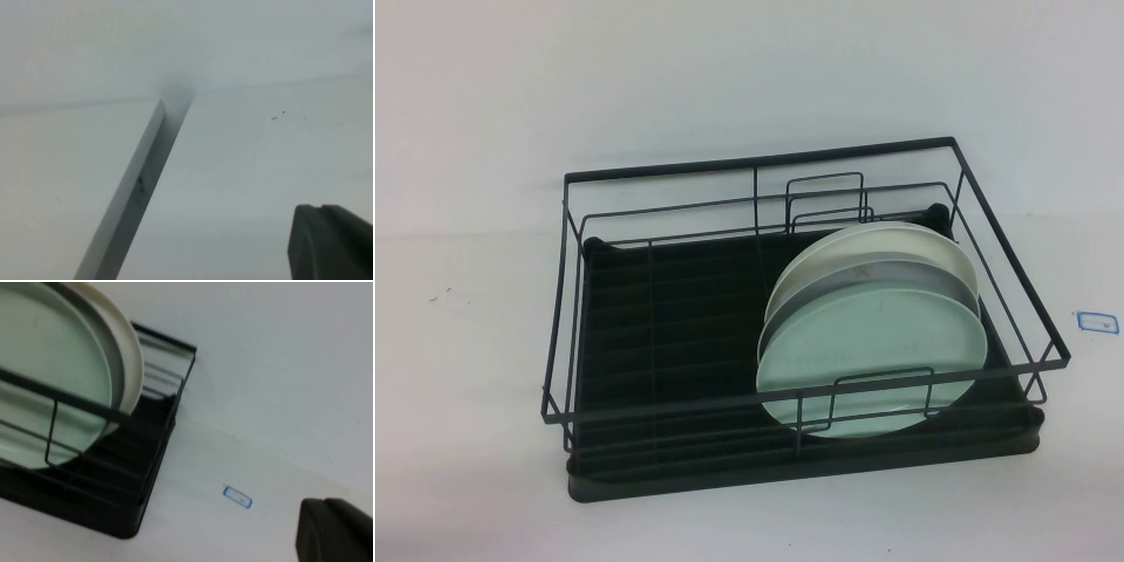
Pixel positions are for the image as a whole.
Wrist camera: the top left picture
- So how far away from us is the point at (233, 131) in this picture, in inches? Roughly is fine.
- 19 in.
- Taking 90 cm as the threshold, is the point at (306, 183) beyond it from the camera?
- No.
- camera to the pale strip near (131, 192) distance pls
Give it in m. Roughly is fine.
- 0.47 m.
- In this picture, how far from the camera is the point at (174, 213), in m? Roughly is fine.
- 0.39 m.
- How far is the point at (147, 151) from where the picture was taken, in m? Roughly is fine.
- 0.53 m.
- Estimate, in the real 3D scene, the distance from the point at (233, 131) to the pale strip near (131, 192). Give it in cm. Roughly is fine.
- 16 cm.
